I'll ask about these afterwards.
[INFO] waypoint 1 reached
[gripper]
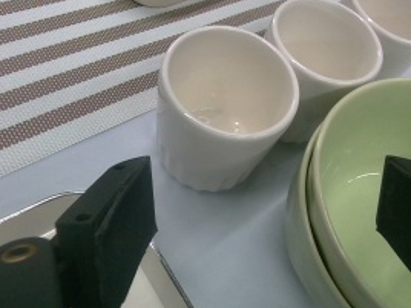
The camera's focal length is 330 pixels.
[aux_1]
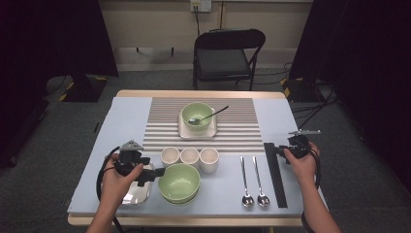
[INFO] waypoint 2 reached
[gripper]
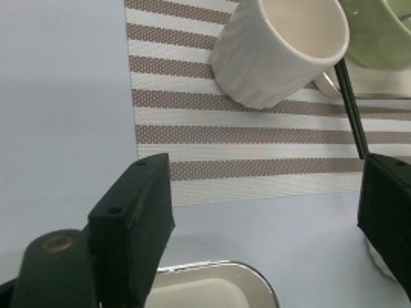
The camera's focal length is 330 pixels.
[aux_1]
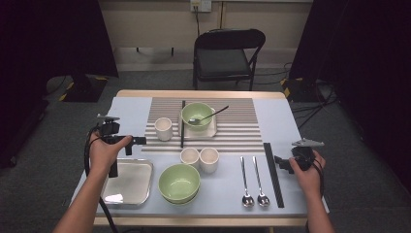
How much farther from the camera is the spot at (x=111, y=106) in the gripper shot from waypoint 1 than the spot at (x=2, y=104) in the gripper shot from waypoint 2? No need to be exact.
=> 3 centimeters.
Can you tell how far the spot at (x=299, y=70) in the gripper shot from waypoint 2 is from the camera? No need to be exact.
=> Approximately 17 centimeters.
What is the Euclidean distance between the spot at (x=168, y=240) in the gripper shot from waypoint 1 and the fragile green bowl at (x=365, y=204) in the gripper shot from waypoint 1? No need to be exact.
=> Approximately 11 centimeters.
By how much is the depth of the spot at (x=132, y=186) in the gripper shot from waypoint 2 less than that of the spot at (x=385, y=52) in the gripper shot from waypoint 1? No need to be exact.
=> 10 centimeters.
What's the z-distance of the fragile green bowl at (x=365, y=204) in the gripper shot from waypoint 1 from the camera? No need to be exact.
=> Approximately 17 centimeters.
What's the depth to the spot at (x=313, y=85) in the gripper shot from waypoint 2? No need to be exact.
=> Approximately 26 centimeters.
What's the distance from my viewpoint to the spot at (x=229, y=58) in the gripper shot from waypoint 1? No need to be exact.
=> Approximately 17 centimeters.
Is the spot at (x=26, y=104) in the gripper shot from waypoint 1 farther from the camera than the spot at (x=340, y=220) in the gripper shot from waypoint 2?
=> No.
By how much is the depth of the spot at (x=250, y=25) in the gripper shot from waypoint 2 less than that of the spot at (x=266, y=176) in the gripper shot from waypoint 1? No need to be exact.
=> 3 centimeters.
